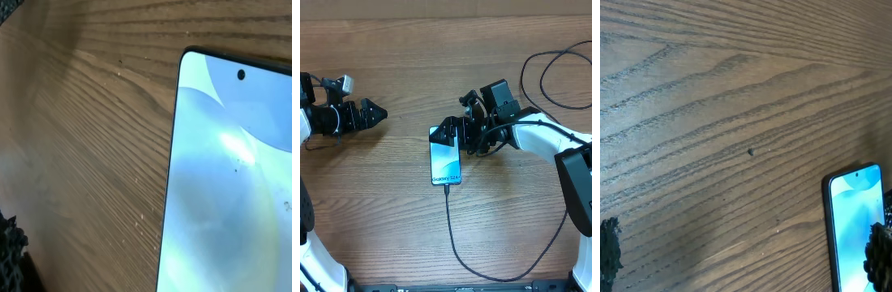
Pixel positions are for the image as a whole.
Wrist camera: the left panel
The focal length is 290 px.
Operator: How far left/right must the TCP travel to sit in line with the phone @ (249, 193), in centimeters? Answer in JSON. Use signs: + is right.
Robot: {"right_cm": 2.8}
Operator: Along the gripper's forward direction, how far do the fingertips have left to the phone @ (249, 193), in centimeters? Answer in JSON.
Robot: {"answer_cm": 0.8}
